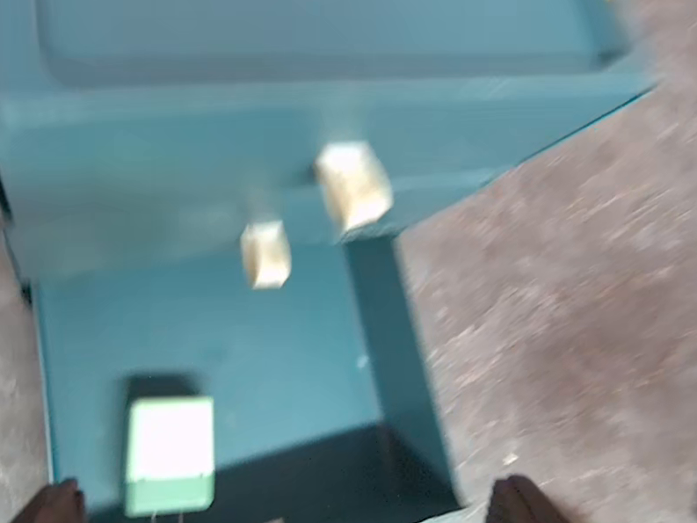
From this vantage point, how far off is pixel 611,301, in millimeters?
470

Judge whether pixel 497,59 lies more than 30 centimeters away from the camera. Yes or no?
no

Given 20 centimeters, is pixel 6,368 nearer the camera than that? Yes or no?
no

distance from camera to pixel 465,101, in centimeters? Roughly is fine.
16

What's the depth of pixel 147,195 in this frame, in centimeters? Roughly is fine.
16

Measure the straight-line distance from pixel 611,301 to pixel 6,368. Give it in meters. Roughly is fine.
0.41

